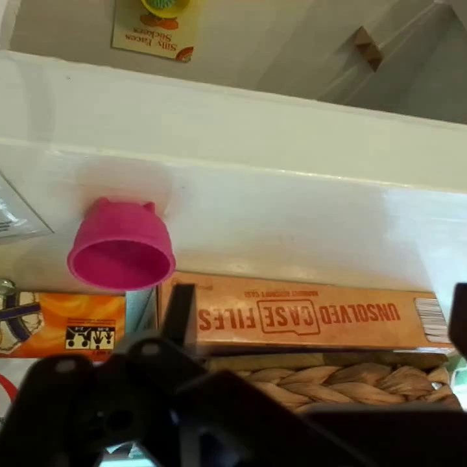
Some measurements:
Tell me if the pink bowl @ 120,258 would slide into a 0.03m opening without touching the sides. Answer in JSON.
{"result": false}
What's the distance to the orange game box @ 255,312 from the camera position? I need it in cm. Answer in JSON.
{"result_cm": 35.0}
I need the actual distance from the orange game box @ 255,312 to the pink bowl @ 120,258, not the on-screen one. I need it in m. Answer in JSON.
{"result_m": 0.110}
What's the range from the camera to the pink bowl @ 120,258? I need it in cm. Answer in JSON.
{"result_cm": 29.8}
